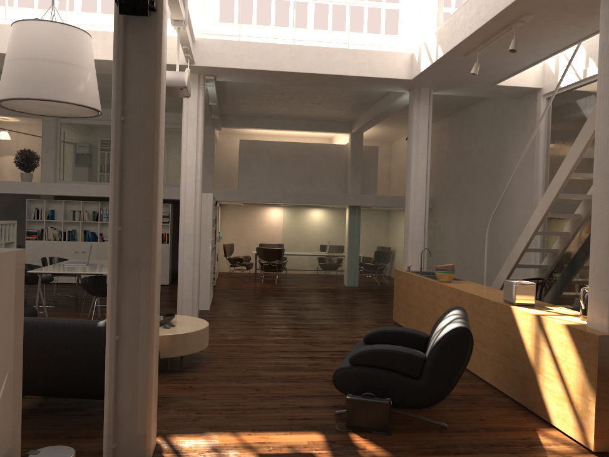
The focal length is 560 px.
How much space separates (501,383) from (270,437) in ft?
11.0

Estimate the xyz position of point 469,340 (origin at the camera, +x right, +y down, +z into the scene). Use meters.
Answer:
(1.72, 1.16, 5.77)

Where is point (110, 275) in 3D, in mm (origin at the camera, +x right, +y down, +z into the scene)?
(-1690, 406, 4826)

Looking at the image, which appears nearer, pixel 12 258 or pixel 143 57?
pixel 12 258

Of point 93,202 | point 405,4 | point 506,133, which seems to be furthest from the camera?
point 93,202

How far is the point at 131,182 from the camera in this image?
482 centimetres

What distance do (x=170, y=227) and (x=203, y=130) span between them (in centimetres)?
639

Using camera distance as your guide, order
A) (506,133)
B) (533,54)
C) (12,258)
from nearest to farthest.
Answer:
(12,258) → (533,54) → (506,133)

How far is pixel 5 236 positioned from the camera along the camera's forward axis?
13.2 metres

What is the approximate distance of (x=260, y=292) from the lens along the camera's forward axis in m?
16.1

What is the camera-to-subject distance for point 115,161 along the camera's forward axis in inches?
189

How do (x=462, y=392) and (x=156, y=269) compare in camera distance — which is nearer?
(x=156, y=269)

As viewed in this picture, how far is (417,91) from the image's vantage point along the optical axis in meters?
11.7

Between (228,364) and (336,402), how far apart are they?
2.18 m

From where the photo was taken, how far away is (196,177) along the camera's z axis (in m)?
11.1

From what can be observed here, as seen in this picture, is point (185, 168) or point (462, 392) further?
point (185, 168)

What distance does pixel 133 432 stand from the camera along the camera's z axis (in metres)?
4.87

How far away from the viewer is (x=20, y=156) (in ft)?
57.4

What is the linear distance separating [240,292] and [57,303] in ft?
16.1

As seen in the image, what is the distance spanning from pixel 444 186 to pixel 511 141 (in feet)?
13.1

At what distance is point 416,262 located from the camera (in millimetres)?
11681

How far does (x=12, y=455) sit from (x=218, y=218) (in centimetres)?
1403

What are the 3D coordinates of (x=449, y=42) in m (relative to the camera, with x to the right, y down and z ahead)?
(2.34, -3.02, 9.00)
